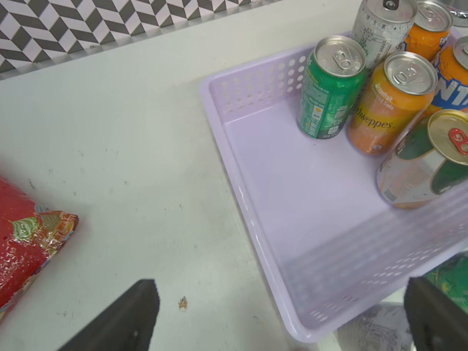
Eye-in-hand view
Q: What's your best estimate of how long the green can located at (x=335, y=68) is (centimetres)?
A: 12.1 centimetres.
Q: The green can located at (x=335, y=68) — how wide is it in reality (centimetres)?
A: 6.2 centimetres.
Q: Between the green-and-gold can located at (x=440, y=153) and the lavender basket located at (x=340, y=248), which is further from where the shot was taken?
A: The lavender basket.
